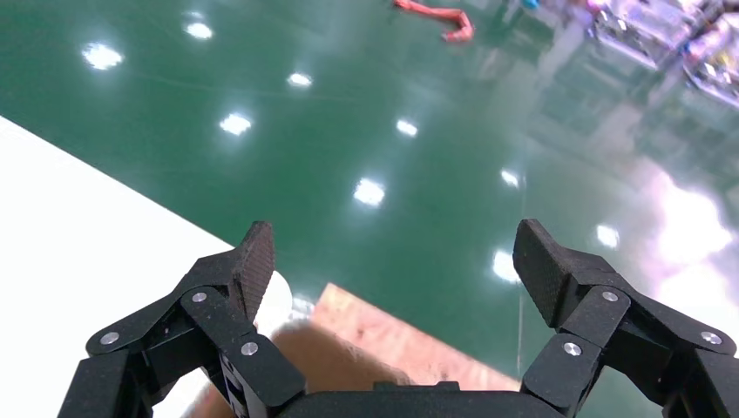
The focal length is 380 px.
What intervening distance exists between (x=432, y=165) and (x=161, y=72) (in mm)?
505

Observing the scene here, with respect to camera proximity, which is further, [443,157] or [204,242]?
[443,157]

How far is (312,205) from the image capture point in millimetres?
574

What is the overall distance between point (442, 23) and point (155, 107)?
855mm

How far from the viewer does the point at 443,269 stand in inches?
22.60

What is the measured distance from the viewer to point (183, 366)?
0.316 feet

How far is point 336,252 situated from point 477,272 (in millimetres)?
224

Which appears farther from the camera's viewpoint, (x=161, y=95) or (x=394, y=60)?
(x=394, y=60)

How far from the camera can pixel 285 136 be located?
647mm

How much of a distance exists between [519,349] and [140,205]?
21.51 inches

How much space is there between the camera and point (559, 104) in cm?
102.6

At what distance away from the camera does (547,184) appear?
78.6 cm

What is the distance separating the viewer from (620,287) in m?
0.103

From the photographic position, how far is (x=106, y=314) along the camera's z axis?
40.3 centimetres

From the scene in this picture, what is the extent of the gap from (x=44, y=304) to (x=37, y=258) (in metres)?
0.059

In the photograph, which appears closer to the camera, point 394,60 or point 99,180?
point 99,180

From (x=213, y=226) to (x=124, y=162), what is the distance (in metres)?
0.162

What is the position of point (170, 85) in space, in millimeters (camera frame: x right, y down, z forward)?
(-342, -216, 640)

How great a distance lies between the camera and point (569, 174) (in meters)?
0.831

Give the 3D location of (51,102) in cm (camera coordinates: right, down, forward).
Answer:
(-46.7, -16.2, 54.8)

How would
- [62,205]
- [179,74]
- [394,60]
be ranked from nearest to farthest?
1. [62,205]
2. [179,74]
3. [394,60]

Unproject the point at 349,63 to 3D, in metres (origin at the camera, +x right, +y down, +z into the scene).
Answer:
(-0.051, -0.333, 0.842)

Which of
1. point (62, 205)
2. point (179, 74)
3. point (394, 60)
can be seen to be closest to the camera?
point (62, 205)
